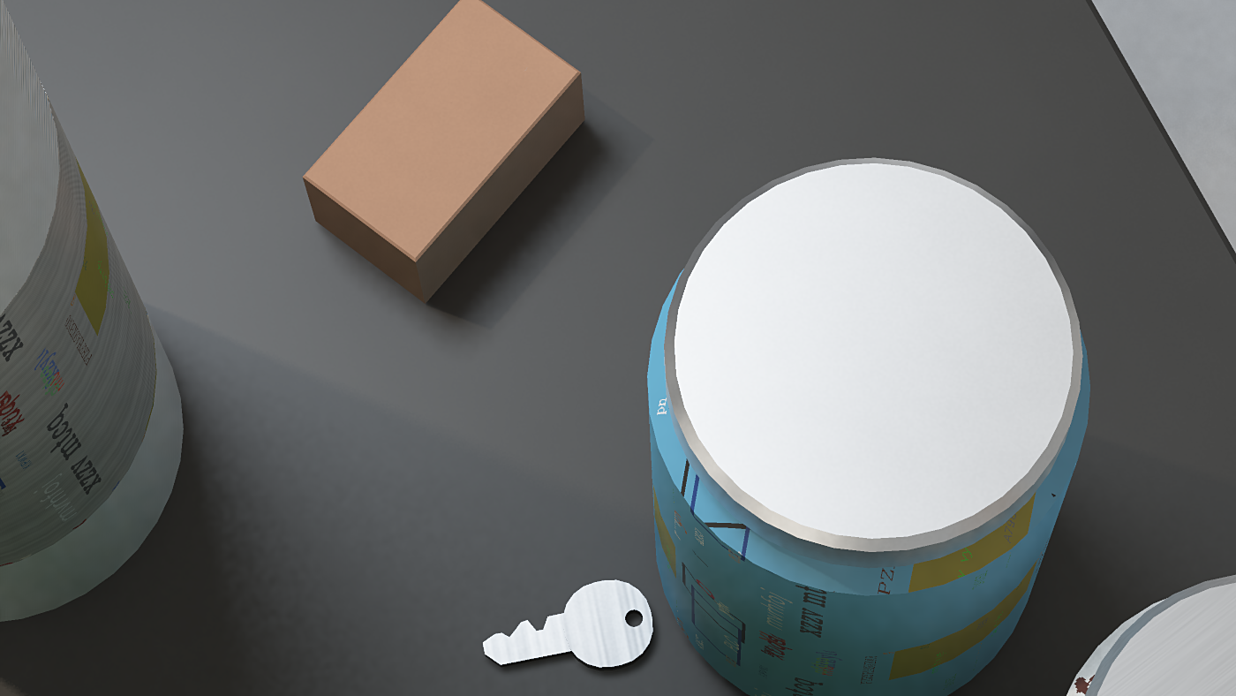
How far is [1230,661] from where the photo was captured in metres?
0.627

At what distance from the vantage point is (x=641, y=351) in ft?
2.500

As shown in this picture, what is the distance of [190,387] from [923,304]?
209 mm

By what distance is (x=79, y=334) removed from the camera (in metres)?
0.646

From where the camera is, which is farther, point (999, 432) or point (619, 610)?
point (619, 610)

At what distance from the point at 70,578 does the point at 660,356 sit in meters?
0.166

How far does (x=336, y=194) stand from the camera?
0.747 m

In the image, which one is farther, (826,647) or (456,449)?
(456,449)

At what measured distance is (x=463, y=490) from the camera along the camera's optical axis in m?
0.752

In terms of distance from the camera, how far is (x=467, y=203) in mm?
746

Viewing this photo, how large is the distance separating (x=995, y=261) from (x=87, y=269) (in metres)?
0.175

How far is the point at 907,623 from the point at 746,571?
1.39 inches

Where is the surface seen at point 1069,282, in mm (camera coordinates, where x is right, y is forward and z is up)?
(105, 765, 15)

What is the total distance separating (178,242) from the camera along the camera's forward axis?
0.774m

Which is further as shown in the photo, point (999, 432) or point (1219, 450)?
point (1219, 450)

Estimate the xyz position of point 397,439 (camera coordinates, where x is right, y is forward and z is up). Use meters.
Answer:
(-0.051, 0.756, -0.021)

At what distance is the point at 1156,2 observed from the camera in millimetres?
1600
